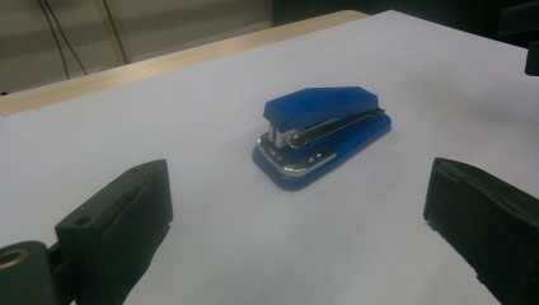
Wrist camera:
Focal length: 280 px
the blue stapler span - 11.7 cm
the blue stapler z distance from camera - 21.5 cm
